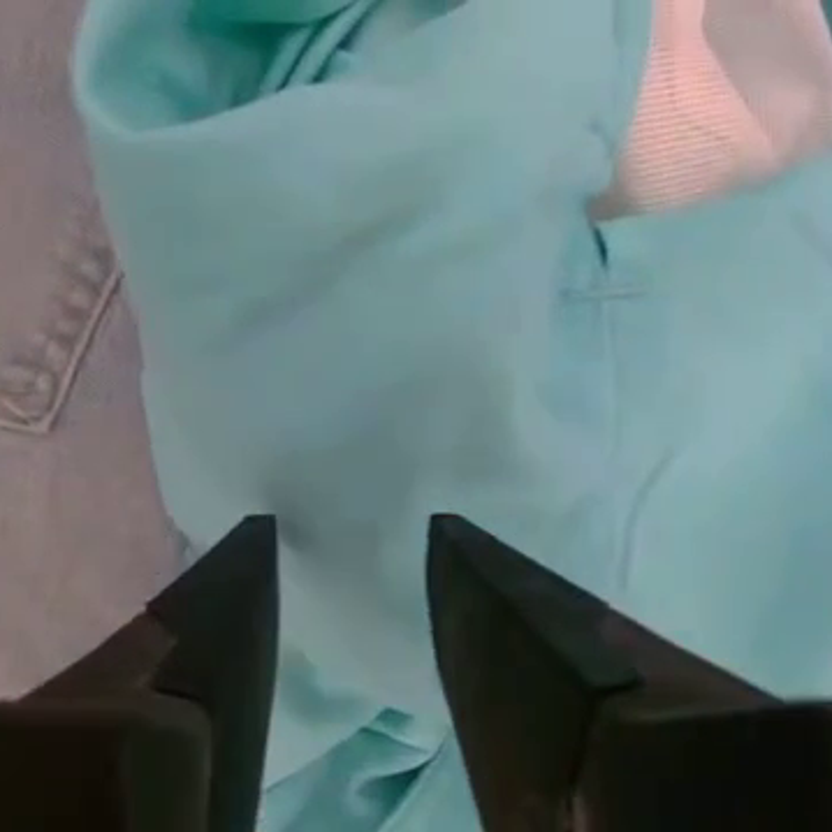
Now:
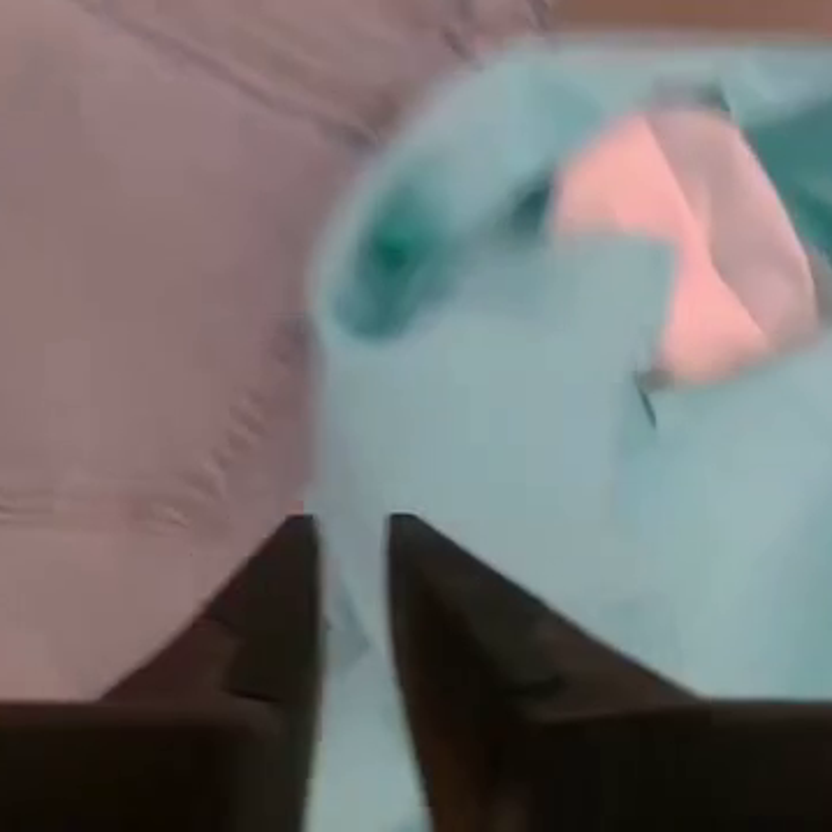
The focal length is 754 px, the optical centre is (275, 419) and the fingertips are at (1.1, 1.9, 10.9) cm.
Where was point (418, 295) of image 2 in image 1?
[279, 79]
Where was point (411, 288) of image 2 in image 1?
[273, 71]
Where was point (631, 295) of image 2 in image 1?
[582, 75]
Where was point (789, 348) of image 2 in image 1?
[804, 162]
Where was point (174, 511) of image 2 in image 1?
[9, 401]
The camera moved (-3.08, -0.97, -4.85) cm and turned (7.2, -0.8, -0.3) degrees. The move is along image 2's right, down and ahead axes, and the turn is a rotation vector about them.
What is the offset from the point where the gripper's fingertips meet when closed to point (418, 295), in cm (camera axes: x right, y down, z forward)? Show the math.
In image 1: (279, 79)
Lens distortion: small
Without the rotation = (279, 79) rotated by (-7.2, 0.8, 0.3) degrees = (291, 187)
Parallax in x = 291 - 418 = -127 px
Pixels from centre = 291 - 275 = 16 px
Depth = (focal length · move right - pixels from centre · move ahead) / parallax = (754 · (-3.08) - 16 · (-4.85)) / (-127) = (-2322.32 - (-77.6)) / (-127) = -2244.72 / (-127) = 17.7 cm
Right of the camera = (x - centre x) · depth / focal length = (418 - 275) · 17.7 / 754 = 3.4 cm
Down from the camera = (y - centre y) · depth / focal length = (295 - 419) · 17.7 / 754 = -2.9 cm
From the fingertips = (right, down, depth) - fingertips = (3.4, -2.9, 17.7) - (1.1, 1.9, 10.9) = (2.3, -4.8, 6.8) cm
Between the fingers? no
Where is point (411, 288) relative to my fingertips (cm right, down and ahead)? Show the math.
In image 1: (273, 71)
Lens distortion: small
Without the rotation = (273, 71) rotated by (-7.2, 0.8, 0.3) degrees = (285, 180)
Parallax in x = 285 - 411 = -126 px
Pixels from centre = 285 - 275 = 10 px
Depth = (focal length · move right - pixels from centre · move ahead) / parallax = (754 · (-3.08) - 10 · (-4.85)) / (-126) = (-2322.32 - (-48.5)) / (-126) = -2273.82 / (-126) = 18.0 cm
Right of the camera = (x - centre x) · depth / focal length = (411 - 275) · 18.0 / 754 = 3.2 cm
Down from the camera = (y - centre y) · depth / focal length = (288 - 419) · 18.0 / 754 = -3.1 cm
From the fingertips = (right, down, depth) - fingertips = (3.2, -3.1, 18.0) - (1.1, 1.9, 10.9) = (2.1, -5.0, 7.1) cm
Between the fingers? no
